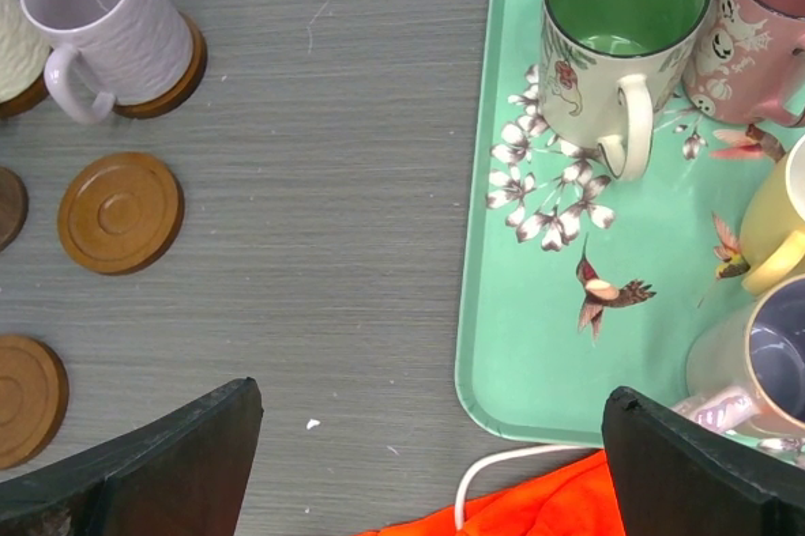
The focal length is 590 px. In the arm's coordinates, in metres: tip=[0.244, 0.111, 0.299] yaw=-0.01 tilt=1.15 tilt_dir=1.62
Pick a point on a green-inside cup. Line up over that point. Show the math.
Green-inside cup: pixel (621, 23)
Where the gripper would land: (485, 456)
Offset right in the image ≈ 0.111 m
Offset up in the image ≈ 0.311 m
Image right, in the arm's axes = (cos(yaw), sin(yaw)) = (cos(-0.01), sin(-0.01)) = (1.000, -0.010)
Image up, in the arm's axes = (-sin(yaw), cos(yaw)) = (0.010, 1.000)
Move = offset right * image right + offset up * image up = 0.111 * (1.000, -0.010) + 0.311 * (0.010, 1.000) = (0.114, 0.310) m
New position = tip + move = (0.244, 0.111) + (0.114, 0.310) = (0.358, 0.421) m
Distance to move = sqrt(0.114^2 + 0.310^2) = 0.330 m
Lined up before the move (within 0.02 m)? 0.330 >= 0.02, so no
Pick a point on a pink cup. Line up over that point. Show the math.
Pink cup: pixel (770, 46)
Where the gripper would land: (485, 456)
Offset right in the image ≈ 0.188 m
Offset up in the image ≈ 0.243 m
Image right, in the arm's axes = (cos(yaw), sin(yaw)) = (cos(-0.01), sin(-0.01)) = (1.000, -0.010)
Image up, in the arm's axes = (-sin(yaw), cos(yaw)) = (0.010, 1.000)
Move = offset right * image right + offset up * image up = 0.188 * (1.000, -0.010) + 0.243 * (0.010, 1.000) = (0.190, 0.241) m
New position = tip + move = (0.244, 0.111) + (0.190, 0.241) = (0.434, 0.352) m
Distance to move = sqrt(0.190^2 + 0.241^2) = 0.307 m
Lined up before the move (within 0.02 m)? 0.307 >= 0.02, so no
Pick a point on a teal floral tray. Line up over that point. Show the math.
Teal floral tray: pixel (549, 354)
Where the gripper would land: (485, 456)
Offset right in the image ≈ 0.048 m
Offset up in the image ≈ 0.073 m
Image right, in the arm's axes = (cos(yaw), sin(yaw)) = (cos(-0.01), sin(-0.01)) = (1.000, -0.010)
Image up, in the arm's axes = (-sin(yaw), cos(yaw)) = (0.010, 1.000)
Move = offset right * image right + offset up * image up = 0.048 * (1.000, -0.010) + 0.073 * (0.010, 1.000) = (0.049, 0.073) m
New position = tip + move = (0.244, 0.111) + (0.049, 0.073) = (0.293, 0.184) m
Distance to move = sqrt(0.049^2 + 0.073^2) = 0.088 m
Lined up before the move (within 0.02 m)? 0.088 >= 0.02, so no
